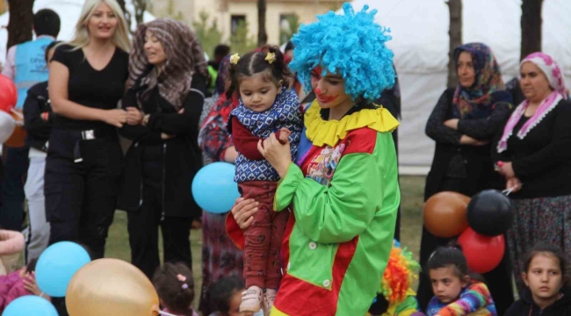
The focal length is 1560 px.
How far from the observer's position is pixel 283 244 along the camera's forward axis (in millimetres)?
6108

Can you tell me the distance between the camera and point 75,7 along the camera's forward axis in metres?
28.3

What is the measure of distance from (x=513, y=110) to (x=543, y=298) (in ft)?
8.71

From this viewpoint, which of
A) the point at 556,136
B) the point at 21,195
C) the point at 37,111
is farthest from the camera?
the point at 21,195

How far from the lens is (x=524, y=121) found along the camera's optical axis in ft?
34.8

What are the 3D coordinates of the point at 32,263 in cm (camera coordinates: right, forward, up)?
(-155, 953, -65)

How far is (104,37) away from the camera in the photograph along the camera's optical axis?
34.6 ft

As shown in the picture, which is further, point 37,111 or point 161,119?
point 37,111

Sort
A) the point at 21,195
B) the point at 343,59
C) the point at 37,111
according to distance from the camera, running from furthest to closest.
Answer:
the point at 21,195 → the point at 37,111 → the point at 343,59

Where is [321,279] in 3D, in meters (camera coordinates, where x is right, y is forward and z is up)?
(0.13, 5.85, -0.46)

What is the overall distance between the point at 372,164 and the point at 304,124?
67cm

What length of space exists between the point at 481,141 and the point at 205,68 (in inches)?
80.4

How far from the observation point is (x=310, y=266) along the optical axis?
590cm

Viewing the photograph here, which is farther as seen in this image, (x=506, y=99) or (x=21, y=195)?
(x=21, y=195)

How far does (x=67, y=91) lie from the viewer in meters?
10.5

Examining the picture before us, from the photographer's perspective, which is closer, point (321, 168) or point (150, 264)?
point (321, 168)

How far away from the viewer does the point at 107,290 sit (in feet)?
23.8

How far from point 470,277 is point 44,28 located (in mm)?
7118

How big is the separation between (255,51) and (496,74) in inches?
189

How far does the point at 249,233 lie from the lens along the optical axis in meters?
6.30

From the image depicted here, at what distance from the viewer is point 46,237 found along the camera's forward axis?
12543 mm

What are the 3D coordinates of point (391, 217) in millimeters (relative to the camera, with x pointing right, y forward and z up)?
(411, 6054, -230)

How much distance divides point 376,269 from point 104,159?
15.9ft
